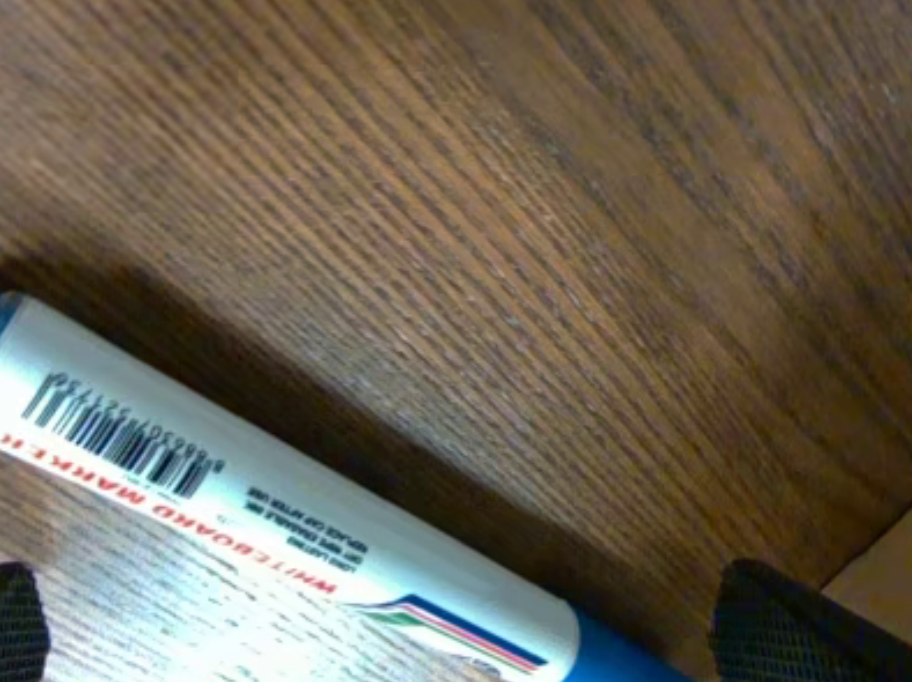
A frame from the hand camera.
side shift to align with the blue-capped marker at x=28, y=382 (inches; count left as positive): 1.4
